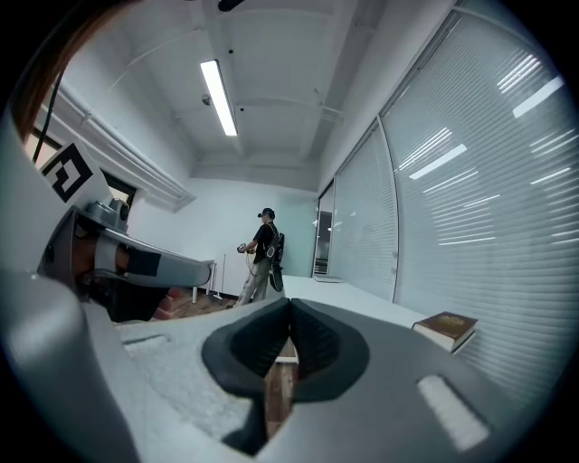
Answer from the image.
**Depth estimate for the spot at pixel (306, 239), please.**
9.4 ft.

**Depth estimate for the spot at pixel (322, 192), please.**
8.6 ft.

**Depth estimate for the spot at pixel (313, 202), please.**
9.8 ft.

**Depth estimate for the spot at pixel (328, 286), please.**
3.4 ft.

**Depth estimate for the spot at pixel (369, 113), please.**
3.4 ft.

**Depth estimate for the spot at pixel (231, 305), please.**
7.5 ft.

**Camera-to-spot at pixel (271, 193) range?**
9.7 ft.

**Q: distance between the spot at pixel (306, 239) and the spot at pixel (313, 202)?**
2.8 ft.

